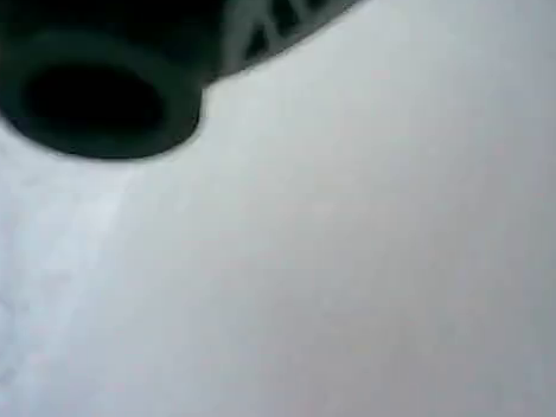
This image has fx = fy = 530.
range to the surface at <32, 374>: 0.228 metres
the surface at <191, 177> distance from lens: 0.245 metres
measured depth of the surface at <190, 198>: 0.243 metres
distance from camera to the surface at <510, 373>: 0.233 metres
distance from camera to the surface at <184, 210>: 0.242 metres
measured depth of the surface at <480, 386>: 0.232 metres
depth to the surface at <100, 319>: 0.233 metres
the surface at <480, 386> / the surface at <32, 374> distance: 0.192 metres
